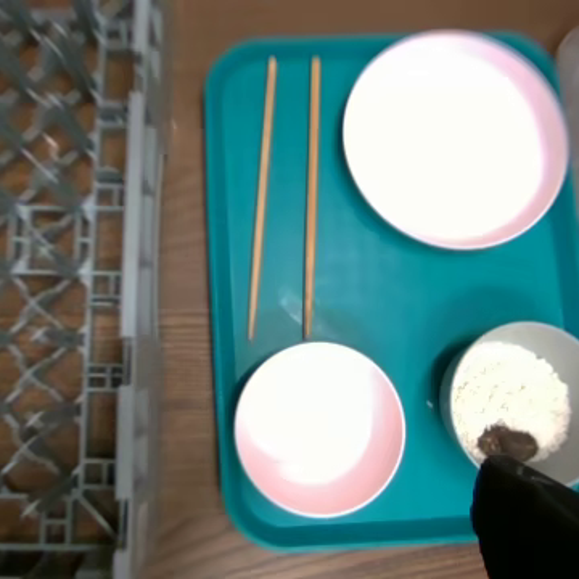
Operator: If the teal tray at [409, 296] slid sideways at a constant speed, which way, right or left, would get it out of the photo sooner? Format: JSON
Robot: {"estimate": "right"}
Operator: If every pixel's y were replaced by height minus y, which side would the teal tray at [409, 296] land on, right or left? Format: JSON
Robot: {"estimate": "right"}
